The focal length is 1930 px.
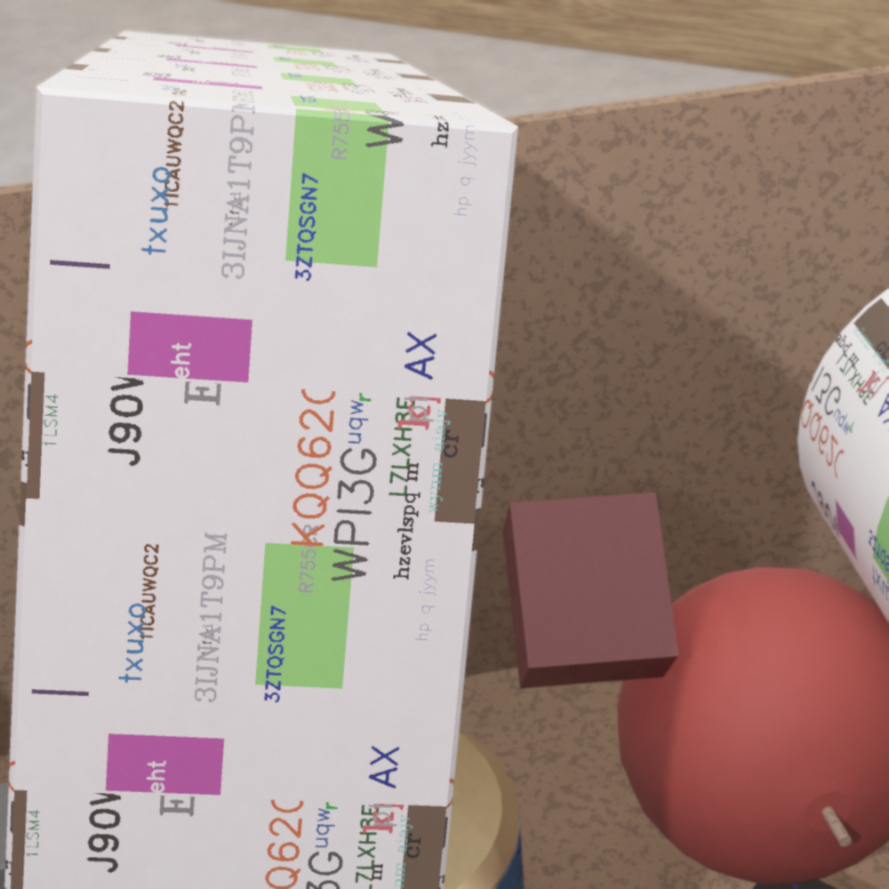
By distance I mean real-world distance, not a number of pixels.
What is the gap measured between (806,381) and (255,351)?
0.301 metres

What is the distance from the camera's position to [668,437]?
524 mm

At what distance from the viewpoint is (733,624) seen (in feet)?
1.353

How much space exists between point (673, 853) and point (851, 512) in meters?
0.121

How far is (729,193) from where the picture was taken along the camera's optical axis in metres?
0.488

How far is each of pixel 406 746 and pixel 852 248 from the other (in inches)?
11.04

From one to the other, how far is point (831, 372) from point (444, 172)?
0.200 m

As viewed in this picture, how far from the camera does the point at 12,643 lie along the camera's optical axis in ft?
1.703

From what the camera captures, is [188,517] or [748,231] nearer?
[188,517]

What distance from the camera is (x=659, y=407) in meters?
0.518

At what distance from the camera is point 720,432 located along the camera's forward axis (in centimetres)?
52.6

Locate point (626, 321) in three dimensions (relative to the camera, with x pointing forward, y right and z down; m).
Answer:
(0.502, 0.047, -0.032)

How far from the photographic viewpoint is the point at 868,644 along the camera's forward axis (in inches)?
16.16

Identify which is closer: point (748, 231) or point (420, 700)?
point (420, 700)

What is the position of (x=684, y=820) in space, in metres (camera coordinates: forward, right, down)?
(0.414, 0.052, 0.081)

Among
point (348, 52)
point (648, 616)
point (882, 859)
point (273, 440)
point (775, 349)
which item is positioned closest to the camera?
point (273, 440)

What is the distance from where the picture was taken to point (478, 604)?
1.776 feet
